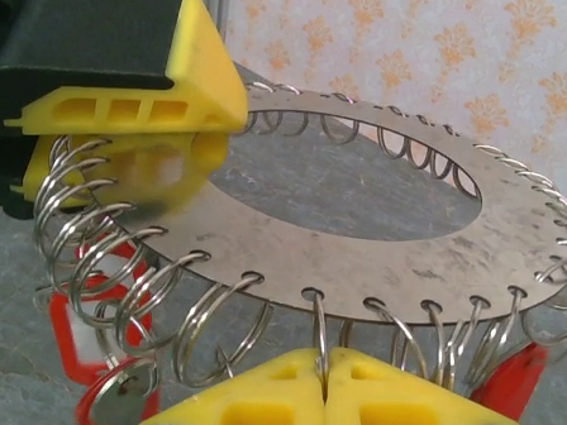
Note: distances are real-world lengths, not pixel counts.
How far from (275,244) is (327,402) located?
0.122ft

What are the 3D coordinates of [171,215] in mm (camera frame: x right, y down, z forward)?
(-23, 1, 108)

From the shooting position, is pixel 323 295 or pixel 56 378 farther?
pixel 56 378

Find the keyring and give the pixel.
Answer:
(425, 242)

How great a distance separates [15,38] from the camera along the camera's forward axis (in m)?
0.11

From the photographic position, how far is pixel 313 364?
84 mm

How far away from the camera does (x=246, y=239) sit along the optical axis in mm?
103

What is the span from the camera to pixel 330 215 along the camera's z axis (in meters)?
0.54

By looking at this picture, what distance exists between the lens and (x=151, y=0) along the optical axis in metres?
0.13

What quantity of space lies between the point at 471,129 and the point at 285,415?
1.961ft

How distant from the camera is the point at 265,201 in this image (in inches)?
21.22

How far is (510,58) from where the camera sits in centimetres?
54.2

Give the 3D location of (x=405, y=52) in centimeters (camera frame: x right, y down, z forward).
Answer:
(16.2, -21.2, 63.4)

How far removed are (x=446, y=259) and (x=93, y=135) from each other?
0.308ft

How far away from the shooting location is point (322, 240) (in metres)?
0.10

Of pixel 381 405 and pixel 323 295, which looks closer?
pixel 381 405

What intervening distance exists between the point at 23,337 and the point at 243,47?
2.009 feet

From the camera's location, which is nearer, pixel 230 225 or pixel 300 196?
pixel 230 225
